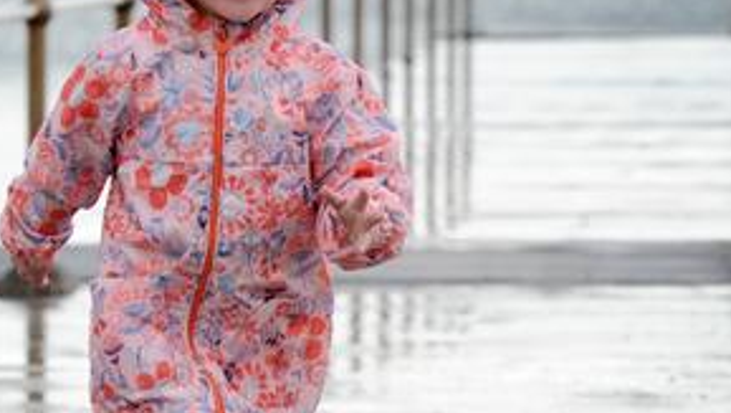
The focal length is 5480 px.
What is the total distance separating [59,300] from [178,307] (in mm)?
5857

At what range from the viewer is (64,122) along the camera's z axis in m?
5.99

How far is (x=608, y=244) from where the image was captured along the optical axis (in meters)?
13.5

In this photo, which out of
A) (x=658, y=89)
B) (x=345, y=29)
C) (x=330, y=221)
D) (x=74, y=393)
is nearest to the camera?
(x=330, y=221)

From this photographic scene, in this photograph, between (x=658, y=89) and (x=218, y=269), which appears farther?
(x=658, y=89)

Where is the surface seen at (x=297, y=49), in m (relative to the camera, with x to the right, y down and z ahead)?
(-0.08, -0.17, 6.04)

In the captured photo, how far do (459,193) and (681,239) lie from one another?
2.27 metres

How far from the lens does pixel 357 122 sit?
5929 millimetres

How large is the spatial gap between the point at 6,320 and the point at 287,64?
533 cm

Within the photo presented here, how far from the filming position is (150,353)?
5.89 metres

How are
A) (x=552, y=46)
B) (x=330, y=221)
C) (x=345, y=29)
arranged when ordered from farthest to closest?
(x=345, y=29)
(x=552, y=46)
(x=330, y=221)

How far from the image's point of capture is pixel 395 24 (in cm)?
5181

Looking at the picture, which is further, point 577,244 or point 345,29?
point 345,29

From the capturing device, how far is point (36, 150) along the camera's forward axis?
19.9 feet

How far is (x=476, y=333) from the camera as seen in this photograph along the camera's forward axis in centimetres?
1114

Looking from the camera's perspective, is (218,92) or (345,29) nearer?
(218,92)

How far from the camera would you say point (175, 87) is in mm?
5968

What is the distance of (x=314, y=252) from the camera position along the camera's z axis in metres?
6.00

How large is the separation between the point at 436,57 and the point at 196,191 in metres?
21.6

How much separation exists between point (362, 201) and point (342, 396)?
3.97 meters

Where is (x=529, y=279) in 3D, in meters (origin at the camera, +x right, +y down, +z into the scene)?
(0.38, 0.17, 12.60)

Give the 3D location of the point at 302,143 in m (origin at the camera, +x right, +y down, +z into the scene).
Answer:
(-0.07, -0.07, 5.97)

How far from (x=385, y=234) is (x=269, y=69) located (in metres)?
0.35
